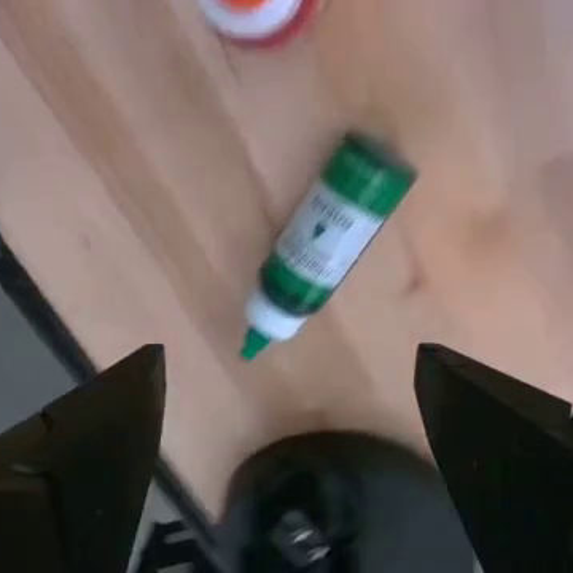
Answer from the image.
<question>If I wanted my jaws lined up with the green bottle at (368, 177), how far would I slide sideways?
A) 1.3 inches to the right
B) 1.3 inches to the left</question>
<answer>A)</answer>
<question>Robot, how far forward along the gripper's axis is the green bottle at (368, 177) from your fingertips?
A) 1.9 inches
B) 0.9 inches
C) 4.1 inches</question>
<answer>C)</answer>
<question>In the wrist-mounted camera's picture, how far above or below the tool's aim does the green bottle at (368, 177) appear?
A) 0.9 inches up
B) 0.9 inches down</question>
<answer>A)</answer>
